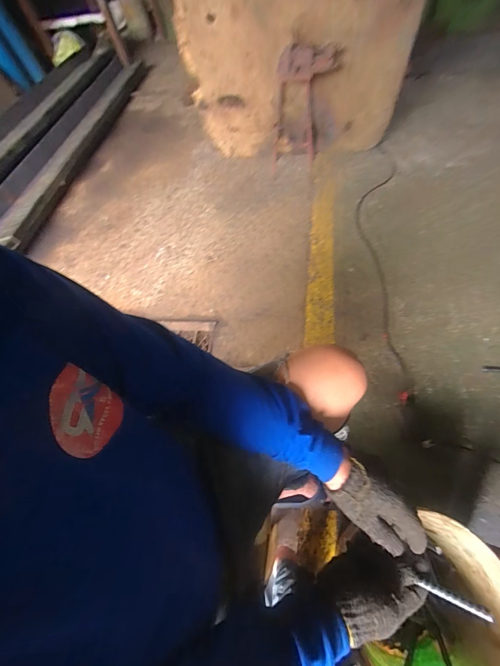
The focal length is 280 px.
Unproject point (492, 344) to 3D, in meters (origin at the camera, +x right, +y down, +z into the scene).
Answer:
(0.903, 0.038, 1.012)

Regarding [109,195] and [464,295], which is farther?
[109,195]

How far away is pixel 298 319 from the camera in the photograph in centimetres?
114.3

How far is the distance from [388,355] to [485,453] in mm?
398

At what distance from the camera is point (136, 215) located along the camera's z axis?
5.251ft

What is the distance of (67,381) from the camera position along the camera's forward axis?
0.24 m

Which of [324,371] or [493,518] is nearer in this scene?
[324,371]

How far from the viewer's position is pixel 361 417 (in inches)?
36.58

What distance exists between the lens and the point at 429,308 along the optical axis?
109.6 centimetres

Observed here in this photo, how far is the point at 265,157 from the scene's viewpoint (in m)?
1.62

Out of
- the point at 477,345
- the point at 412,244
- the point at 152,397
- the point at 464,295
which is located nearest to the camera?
the point at 152,397

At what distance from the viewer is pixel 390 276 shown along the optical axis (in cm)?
117.7

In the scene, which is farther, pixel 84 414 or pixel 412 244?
pixel 412 244

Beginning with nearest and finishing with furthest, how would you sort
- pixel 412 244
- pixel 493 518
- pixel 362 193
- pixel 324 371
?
pixel 324 371
pixel 493 518
pixel 412 244
pixel 362 193

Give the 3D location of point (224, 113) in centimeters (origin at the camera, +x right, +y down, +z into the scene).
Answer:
(-13.5, -117.9, 143.9)

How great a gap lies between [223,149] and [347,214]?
2.994ft

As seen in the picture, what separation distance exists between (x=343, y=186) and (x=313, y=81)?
0.55 m

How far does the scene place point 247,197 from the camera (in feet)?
5.02

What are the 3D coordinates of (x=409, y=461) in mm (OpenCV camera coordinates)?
(488, 387, 863)

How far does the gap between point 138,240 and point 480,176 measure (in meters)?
1.98

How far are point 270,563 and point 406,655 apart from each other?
1.088 feet

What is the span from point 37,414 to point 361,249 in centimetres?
135.3

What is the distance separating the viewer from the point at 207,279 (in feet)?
4.37
